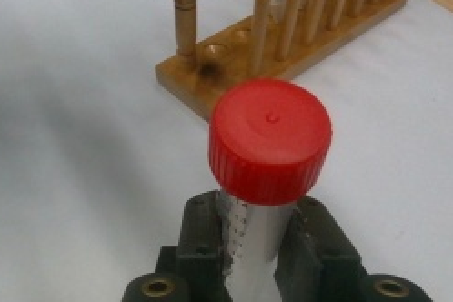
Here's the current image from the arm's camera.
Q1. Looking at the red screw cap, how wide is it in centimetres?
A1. 1.6 cm

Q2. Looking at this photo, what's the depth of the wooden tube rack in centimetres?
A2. 27.9 cm

